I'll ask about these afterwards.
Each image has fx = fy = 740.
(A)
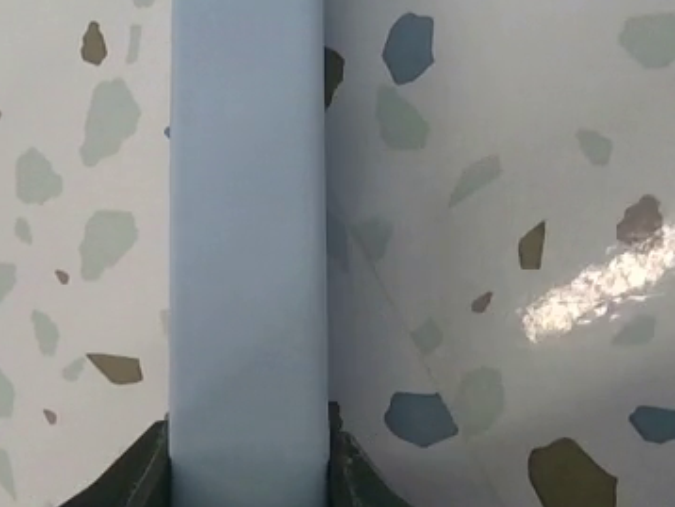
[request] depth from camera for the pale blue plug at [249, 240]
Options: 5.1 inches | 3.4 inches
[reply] 5.1 inches
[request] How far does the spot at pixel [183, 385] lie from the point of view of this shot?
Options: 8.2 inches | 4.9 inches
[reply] 4.9 inches
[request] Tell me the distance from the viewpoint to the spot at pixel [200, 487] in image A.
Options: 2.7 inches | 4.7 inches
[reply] 4.7 inches
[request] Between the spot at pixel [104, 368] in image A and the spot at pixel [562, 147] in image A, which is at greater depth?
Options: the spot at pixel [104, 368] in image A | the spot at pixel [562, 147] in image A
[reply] the spot at pixel [104, 368] in image A
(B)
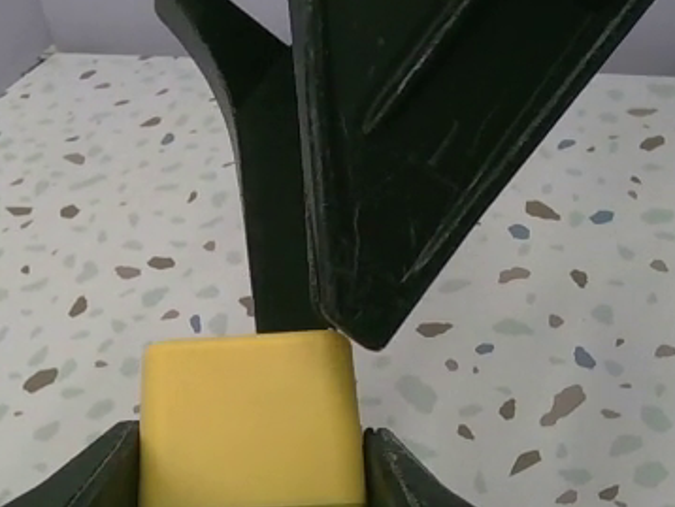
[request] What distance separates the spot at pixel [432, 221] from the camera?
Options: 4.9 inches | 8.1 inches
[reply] 4.9 inches
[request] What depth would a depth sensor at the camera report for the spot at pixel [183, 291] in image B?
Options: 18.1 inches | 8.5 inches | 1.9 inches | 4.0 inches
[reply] 18.1 inches
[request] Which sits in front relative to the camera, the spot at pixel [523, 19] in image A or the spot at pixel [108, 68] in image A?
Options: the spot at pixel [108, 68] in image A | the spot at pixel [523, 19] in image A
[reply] the spot at pixel [523, 19] in image A
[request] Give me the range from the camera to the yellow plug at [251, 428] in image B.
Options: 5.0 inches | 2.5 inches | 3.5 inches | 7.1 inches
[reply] 5.0 inches
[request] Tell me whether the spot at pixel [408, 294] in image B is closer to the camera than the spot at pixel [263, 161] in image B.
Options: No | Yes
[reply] Yes
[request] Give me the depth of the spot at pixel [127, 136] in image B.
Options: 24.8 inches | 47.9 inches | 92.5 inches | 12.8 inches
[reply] 24.8 inches
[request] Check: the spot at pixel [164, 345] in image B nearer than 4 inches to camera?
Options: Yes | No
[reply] No
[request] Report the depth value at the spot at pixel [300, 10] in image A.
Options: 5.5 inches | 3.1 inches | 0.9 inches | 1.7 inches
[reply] 5.5 inches
